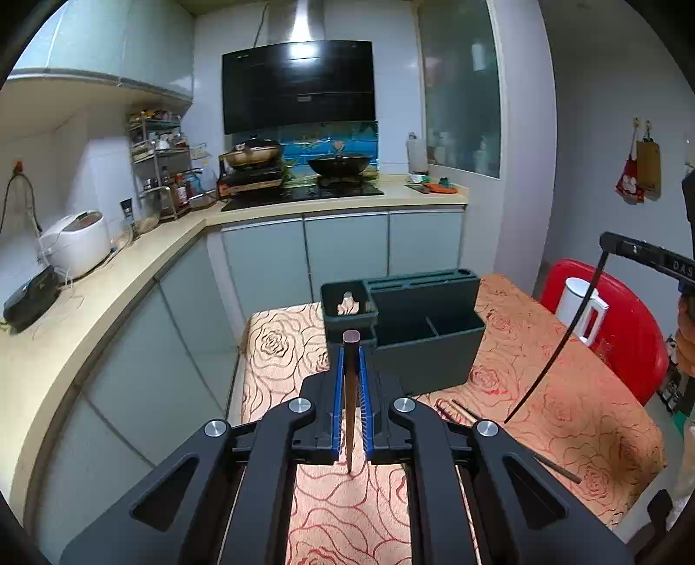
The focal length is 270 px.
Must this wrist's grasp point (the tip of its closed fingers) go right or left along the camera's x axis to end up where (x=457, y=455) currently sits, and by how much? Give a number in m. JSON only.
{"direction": "right", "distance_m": 0.030}

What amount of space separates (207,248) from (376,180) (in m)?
1.06

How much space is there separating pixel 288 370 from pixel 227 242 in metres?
0.85

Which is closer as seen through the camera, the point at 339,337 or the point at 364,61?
the point at 339,337

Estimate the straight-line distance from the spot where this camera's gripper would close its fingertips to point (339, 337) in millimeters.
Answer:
158

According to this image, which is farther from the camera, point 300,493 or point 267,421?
point 300,493

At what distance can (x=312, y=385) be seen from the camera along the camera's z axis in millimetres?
92

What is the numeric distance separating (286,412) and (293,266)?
3.739 ft

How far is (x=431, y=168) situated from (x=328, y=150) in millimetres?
625

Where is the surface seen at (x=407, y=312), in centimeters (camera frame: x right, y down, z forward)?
(7.7, 3.1, 33.3)

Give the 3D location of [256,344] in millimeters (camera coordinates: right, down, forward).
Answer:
(-172, 107, 481)

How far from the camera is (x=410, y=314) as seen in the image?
33.5 centimetres

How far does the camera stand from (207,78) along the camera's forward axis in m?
1.07

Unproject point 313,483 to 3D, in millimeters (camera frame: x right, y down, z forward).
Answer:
(-40, 230, 253)

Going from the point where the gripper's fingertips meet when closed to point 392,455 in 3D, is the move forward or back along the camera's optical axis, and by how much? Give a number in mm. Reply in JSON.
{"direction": "back", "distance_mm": 71}

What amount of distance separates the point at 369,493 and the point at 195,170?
5.543ft

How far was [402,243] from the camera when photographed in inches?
47.12

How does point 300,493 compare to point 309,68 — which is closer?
point 300,493

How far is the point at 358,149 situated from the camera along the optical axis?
1.46 m

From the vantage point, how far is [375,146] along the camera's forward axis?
1.47 m

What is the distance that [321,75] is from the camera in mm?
1111

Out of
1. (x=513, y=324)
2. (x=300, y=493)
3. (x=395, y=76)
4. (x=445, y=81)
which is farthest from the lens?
(x=395, y=76)

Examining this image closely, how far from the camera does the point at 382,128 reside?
4.629 feet

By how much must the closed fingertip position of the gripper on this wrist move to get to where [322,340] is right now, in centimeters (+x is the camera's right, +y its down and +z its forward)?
(-4.5, 6.1, 35.6)

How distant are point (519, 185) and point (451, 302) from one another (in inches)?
33.14

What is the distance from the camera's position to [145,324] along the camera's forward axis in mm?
560

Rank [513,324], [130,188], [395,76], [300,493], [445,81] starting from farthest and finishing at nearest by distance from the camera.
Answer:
1. [395,76]
2. [445,81]
3. [130,188]
4. [513,324]
5. [300,493]
